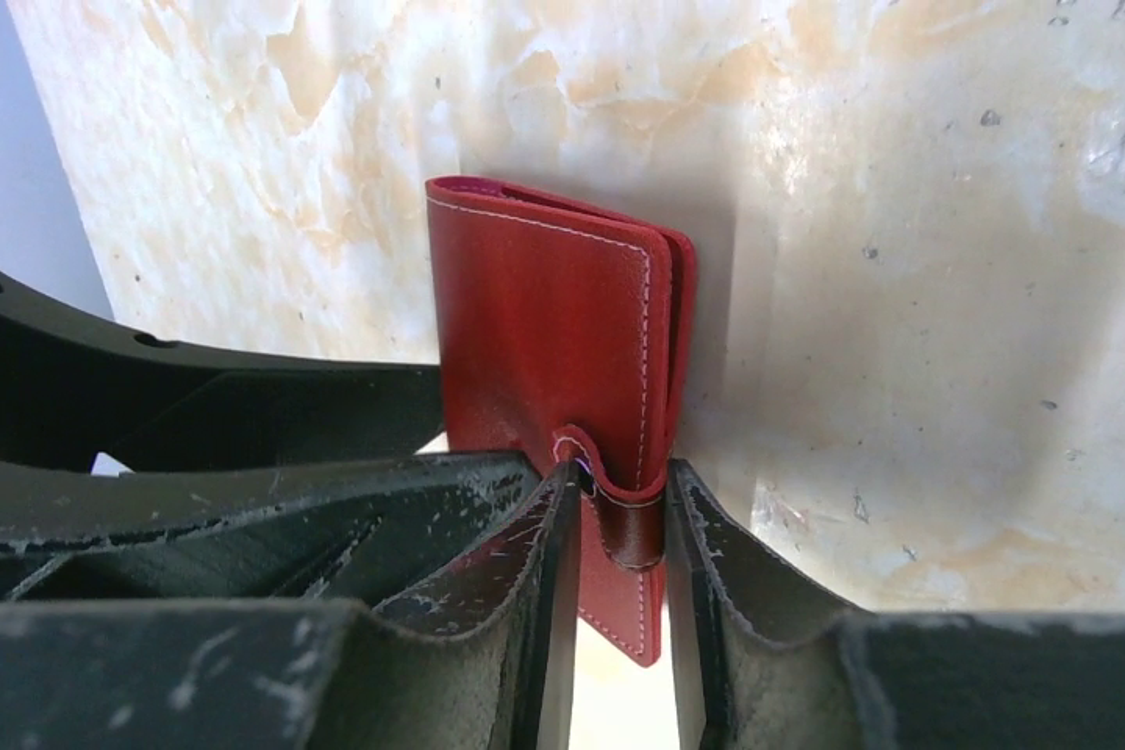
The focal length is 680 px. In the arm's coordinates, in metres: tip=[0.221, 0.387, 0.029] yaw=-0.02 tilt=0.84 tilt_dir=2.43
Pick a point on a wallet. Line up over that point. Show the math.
Wallet: at (563, 280)
Where the gripper would land: (626, 472)
Error right in the image ~ -0.010 m
Error up in the image ~ 0.043 m
Image right, in the arm's axes = (cos(yaw), sin(yaw)) = (cos(-0.02), sin(-0.02)) = (1.000, -0.020)
Image up, in the arm's axes = (-sin(yaw), cos(yaw)) = (0.020, 1.000)
Move = error right * image right + error up * image up = -0.010 * (1.000, -0.020) + 0.043 * (0.020, 1.000) = (-0.009, 0.043) m
New position = tip + move = (0.221, 0.387) + (-0.009, 0.043) = (0.212, 0.430) m
Length of the move = sqrt((-0.009)**2 + 0.043**2) = 0.044 m
Lined up before moving (within 0.02 m)? 0.044 >= 0.02, so no
